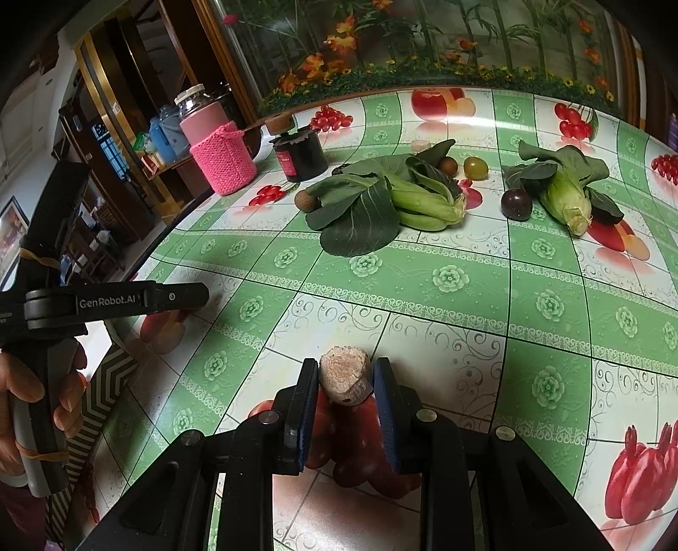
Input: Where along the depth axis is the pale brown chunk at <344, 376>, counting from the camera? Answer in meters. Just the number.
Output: 0.112
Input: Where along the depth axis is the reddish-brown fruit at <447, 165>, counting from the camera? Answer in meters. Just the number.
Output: 0.211
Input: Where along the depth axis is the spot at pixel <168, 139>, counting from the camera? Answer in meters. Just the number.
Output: 1.037
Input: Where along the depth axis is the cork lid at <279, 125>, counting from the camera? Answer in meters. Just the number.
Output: 0.248
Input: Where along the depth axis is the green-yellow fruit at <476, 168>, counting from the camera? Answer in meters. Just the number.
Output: 0.201
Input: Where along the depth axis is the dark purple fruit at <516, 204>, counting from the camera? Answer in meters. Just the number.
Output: 0.157
